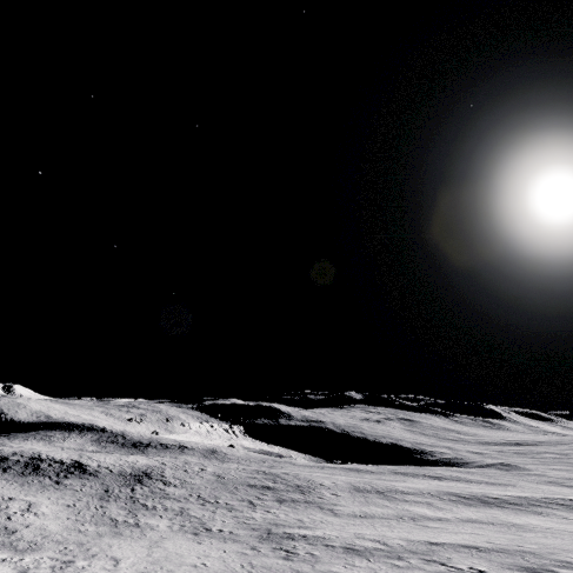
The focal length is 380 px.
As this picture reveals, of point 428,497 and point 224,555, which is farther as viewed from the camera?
point 428,497

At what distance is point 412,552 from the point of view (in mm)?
20218

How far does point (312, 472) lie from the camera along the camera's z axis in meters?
77.3

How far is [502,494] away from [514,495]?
130cm

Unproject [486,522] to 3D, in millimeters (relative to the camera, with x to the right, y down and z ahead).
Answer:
(17101, 20774, 33509)

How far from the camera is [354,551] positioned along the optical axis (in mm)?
20157

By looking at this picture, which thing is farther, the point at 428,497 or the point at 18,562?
the point at 428,497

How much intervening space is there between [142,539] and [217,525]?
20.6 ft

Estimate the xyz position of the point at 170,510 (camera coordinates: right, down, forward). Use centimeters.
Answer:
(-1029, 1972, 3160)

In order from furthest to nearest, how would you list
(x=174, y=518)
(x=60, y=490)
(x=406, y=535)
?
(x=60, y=490), (x=174, y=518), (x=406, y=535)

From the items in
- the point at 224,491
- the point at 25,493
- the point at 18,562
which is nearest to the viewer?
the point at 18,562

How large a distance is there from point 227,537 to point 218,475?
27520mm

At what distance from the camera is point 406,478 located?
79.8 metres

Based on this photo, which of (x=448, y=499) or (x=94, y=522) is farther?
(x=448, y=499)

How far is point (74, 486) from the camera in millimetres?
37847

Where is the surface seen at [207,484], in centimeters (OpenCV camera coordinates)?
(-965, 2400, 4383)

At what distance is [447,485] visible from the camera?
232 feet

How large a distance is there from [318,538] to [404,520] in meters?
12.4

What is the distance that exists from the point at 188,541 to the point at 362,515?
17.8 m

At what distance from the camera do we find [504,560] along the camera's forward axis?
19.0 m

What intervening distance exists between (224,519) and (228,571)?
15.2 metres

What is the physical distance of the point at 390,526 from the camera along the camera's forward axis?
29181 mm

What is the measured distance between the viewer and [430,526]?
97.9ft
